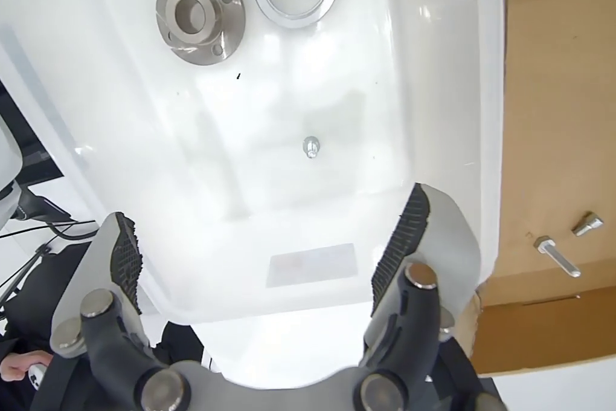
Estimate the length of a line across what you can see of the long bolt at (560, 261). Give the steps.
True size ≈ 4.3 cm
Opposite edges: (537, 237), (577, 278)
Apparent size = sqrt((577 - 537)^2 + (278 - 237)^2) = 57 px
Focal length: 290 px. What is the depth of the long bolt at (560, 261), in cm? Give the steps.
Depth = focal length * true size / apparent size = 290 * 4.3 / 57 = 21.9 cm
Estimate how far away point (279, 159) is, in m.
0.229
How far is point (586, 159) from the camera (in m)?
0.196
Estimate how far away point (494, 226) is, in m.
0.131
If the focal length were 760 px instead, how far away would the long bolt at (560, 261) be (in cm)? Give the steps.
Depth = focal length * true size / apparent size = 760 * 4.3 / 57 = 57.3 cm
